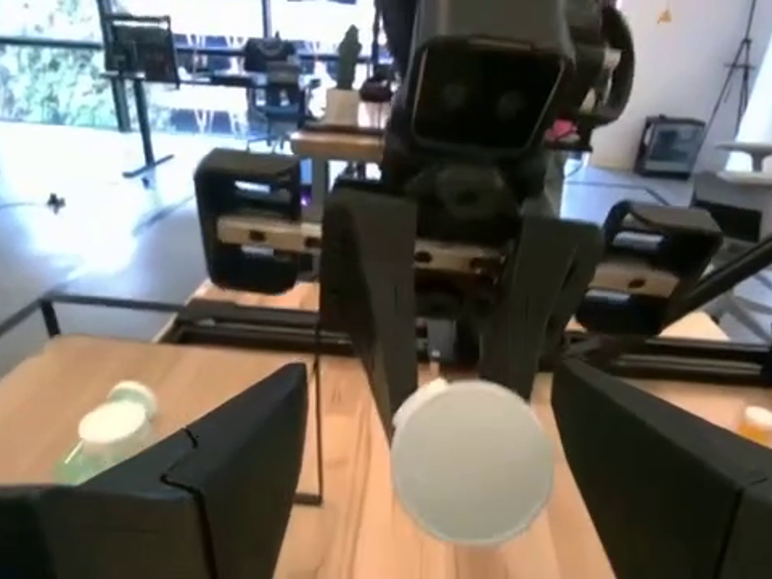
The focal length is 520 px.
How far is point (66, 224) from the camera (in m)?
3.125
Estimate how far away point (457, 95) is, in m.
0.165
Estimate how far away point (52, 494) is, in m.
0.037
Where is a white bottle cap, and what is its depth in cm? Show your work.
Pixel: (470, 447)
Opposite edges: (472, 381), (472, 544)
Size in pixels = 544 − 381 = 163 px
Physical size ≈ 3.0 cm
Distance = focal length × physical size ÷ size in pixels = 520 × 3.0 ÷ 163 = 9.6 cm
